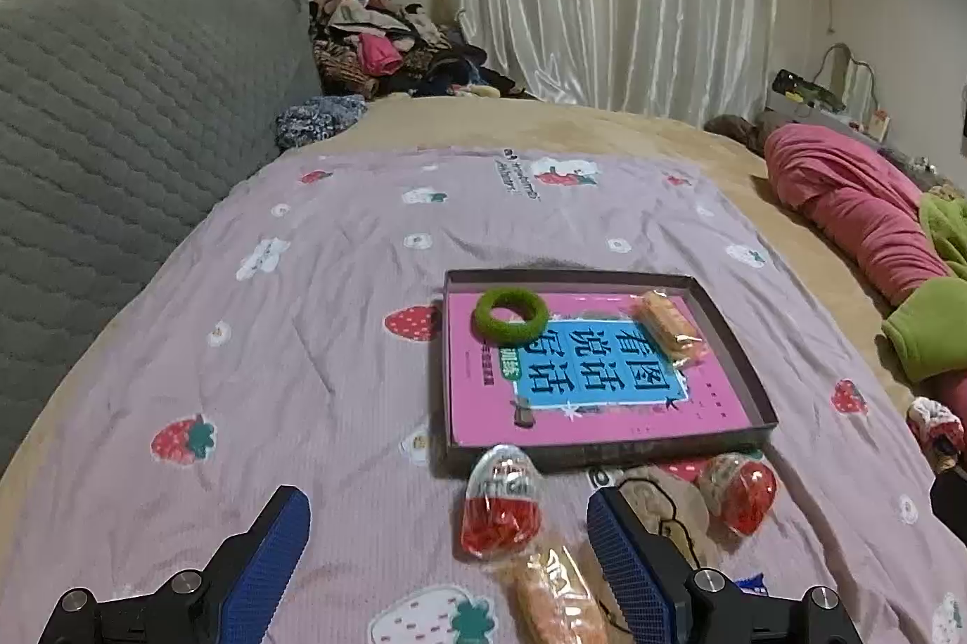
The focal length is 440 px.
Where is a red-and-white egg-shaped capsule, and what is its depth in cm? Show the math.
Position in the image: (501, 512)
Edges: (463, 498), (540, 507)
Size in pixels = sqrt((540 - 463)^2 + (507 - 498)^2) = 78 px
Actual size: about 5.1 cm
Distance = focal length * actual size / size in pixels = 440 * 5.1 / 78 = 28.8 cm
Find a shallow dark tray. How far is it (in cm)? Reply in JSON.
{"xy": [737, 358], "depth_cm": 38.6}
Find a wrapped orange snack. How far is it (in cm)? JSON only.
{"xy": [668, 325], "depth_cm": 40.8}
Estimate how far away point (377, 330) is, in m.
0.441
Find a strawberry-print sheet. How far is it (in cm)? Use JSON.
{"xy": [291, 331], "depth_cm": 43.7}
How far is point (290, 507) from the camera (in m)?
0.105
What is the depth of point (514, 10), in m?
1.717
